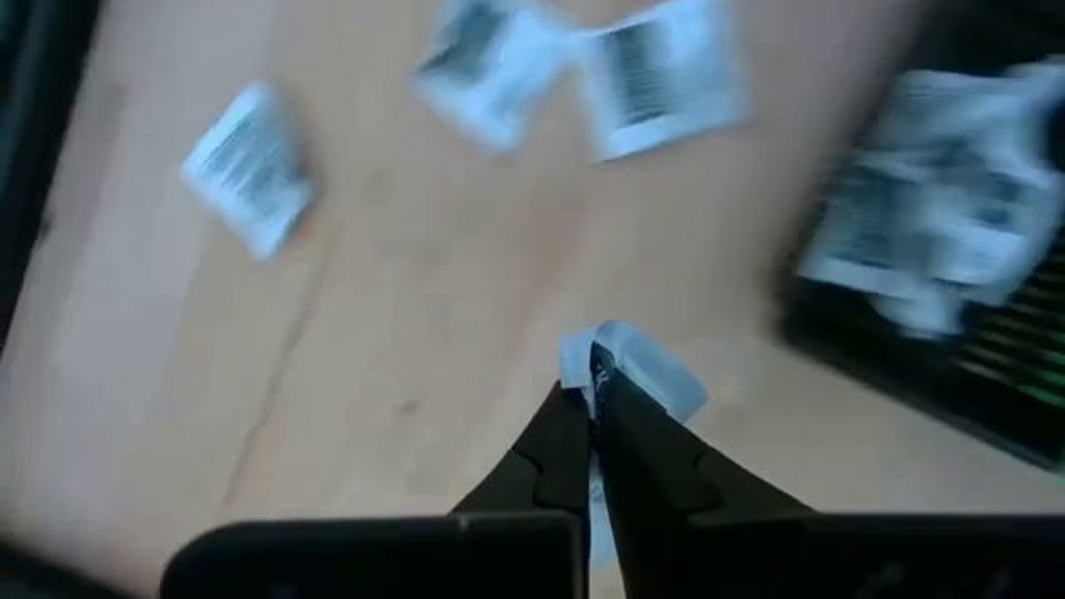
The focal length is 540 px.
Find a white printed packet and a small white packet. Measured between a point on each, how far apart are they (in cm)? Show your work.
White printed packet: at (659, 65), depth ≈ 20.4 cm
Small white packet: at (242, 167), depth ≈ 21.4 cm
Difference in the image plane ≈ 16.9 cm
Depth difference = 21.4 - 20.4 = 1.0 cm
Straight-line distance = √(difference in the image plane² + depth difference²) = √(16.9² + 1.0²) = 16.9 cm
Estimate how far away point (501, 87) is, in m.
0.21
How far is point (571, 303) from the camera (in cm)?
22.5
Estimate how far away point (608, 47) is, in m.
0.20
